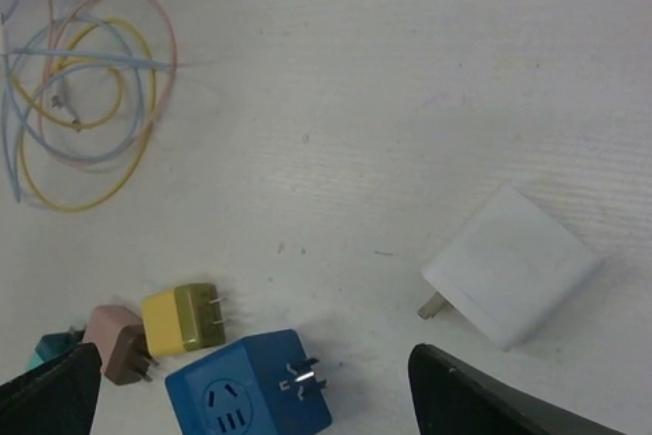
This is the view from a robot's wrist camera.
If the blue cube adapter seen at <248, 402> is struck on the side facing away from the white adapter seen at <508, 283>, which way does it get knocked from the camera's view, right or left?
right
Which has fewer pixel columns between it and the image's left edge: the blue cube adapter seen at <248, 402> or the white adapter seen at <508, 283>?
the blue cube adapter
If this picture were rotated 90 degrees clockwise, which of the blue cube adapter seen at <248, 402> or the white adapter seen at <508, 283> would be further left?
the blue cube adapter
